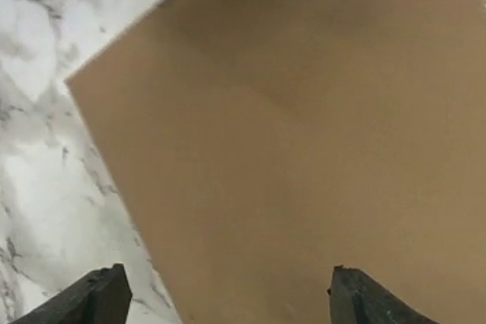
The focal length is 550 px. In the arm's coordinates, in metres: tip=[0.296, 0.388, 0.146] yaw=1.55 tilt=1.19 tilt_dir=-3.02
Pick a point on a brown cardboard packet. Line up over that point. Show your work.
Brown cardboard packet: at (313, 114)
Going straight down, the gripper lands at: (285, 306)
Gap right in the image ≈ 0.013 m
Gap up in the image ≈ 0.073 m
Image right, in the arm's axes = (cos(yaw), sin(yaw)) = (cos(1.55), sin(1.55)) = (0.021, 1.000)
Image up, in the arm's axes = (-sin(yaw), cos(yaw)) = (-1.000, 0.021)
Move = gap right × image right + gap up × image up = 0.013 × (0.021, 1.000) + 0.073 × (-1.000, 0.021) = (-0.073, 0.015) m
New position = tip + move = (0.296, 0.388) + (-0.073, 0.015) = (0.223, 0.403) m
Distance to move = √((-0.073)² + 0.015²) = 0.075 m
Lined up before the move (within 0.02 m)? 0.075 ≥ 0.02, so no
